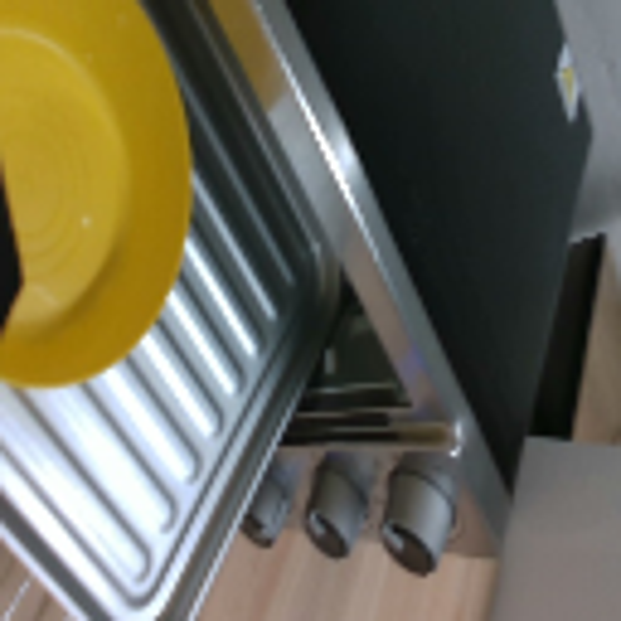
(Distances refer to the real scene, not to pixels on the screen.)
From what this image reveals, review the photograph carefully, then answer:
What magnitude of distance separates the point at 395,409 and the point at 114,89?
0.181 meters

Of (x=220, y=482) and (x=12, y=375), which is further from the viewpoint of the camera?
(x=220, y=482)

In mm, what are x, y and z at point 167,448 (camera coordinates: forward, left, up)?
(308, 74, -54)

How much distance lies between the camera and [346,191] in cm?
24.6

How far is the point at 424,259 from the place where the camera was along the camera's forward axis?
0.941 ft

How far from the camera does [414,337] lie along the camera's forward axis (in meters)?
0.270

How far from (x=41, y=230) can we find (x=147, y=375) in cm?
7.1

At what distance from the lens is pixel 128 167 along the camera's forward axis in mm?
292

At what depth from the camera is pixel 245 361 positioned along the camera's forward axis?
0.340 m

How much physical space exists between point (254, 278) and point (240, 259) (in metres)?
0.013

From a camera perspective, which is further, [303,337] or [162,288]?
[303,337]

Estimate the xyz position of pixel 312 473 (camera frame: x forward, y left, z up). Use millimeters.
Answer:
(361, -1, -74)

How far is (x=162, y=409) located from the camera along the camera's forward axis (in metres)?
0.307

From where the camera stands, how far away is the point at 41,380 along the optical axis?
0.236 meters

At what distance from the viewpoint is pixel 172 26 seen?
312 millimetres

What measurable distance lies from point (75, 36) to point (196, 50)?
0.065 m

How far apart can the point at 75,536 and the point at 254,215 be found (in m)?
0.159

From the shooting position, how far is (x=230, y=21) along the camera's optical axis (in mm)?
230

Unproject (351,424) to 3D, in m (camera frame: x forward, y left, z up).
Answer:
(0.329, -0.022, -0.048)

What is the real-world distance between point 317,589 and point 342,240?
0.307 meters
